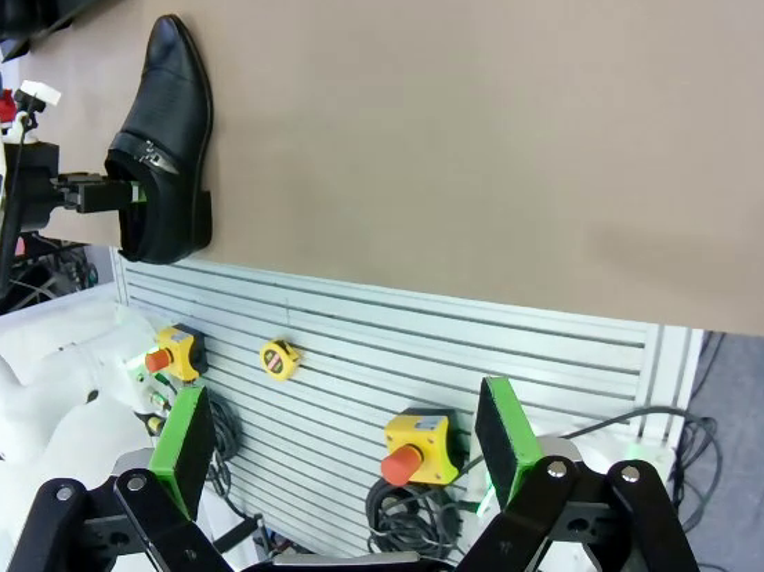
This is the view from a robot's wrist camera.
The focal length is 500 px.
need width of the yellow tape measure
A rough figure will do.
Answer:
approx. 58 mm
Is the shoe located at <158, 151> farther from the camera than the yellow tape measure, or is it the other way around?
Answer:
the yellow tape measure
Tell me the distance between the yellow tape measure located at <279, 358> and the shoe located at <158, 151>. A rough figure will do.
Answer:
approx. 367 mm
